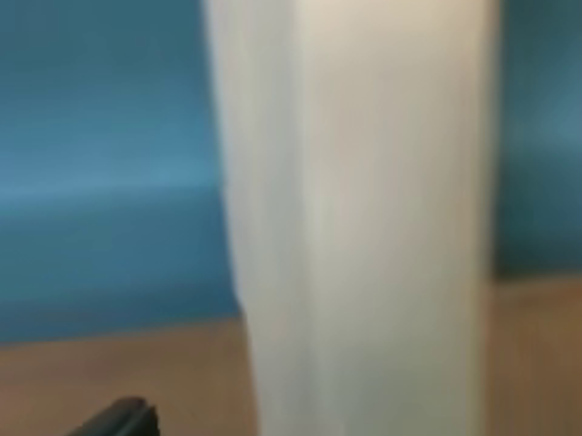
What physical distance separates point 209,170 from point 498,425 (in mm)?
258

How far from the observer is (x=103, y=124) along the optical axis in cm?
10.1

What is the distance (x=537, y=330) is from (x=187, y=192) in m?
0.288

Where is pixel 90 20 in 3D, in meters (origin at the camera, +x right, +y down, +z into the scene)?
(-0.023, -0.023, 0.097)

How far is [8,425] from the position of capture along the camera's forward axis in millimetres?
359

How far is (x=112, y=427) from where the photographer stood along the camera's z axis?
0.306 feet

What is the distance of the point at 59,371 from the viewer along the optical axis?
0.377m

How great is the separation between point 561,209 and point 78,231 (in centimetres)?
6.3

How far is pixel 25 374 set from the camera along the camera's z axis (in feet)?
1.241

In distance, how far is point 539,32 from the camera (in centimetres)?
9.7

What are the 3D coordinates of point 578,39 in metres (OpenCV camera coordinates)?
(0.037, -0.023, 0.097)

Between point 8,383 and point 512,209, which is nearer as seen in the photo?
point 512,209

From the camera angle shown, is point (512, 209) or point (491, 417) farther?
point (491, 417)

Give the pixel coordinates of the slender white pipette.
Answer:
[369, 134]

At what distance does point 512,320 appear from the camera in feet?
1.191

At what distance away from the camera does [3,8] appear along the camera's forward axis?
9.7cm
